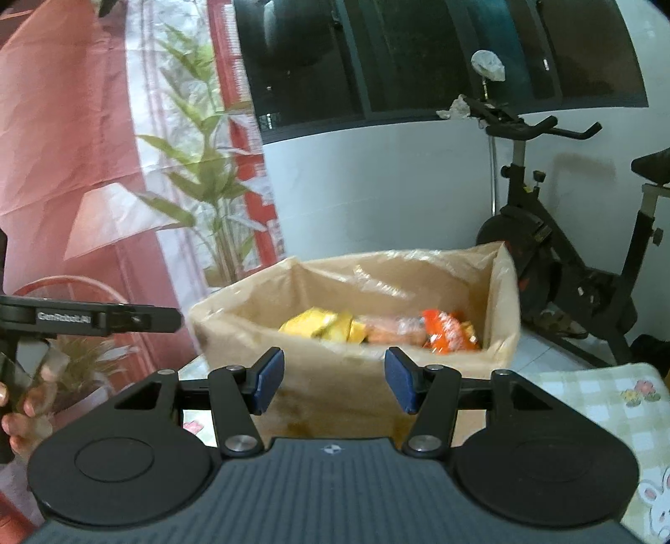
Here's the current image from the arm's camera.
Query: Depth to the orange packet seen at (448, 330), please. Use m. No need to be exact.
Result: 0.27
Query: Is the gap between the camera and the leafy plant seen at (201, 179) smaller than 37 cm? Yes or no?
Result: no
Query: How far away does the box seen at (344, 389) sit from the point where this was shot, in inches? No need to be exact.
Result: 7
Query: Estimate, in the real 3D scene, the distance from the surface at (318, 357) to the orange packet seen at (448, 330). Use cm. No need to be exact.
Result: 14
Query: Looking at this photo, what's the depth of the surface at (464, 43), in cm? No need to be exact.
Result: 128
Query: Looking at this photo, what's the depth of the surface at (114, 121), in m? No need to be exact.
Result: 0.48
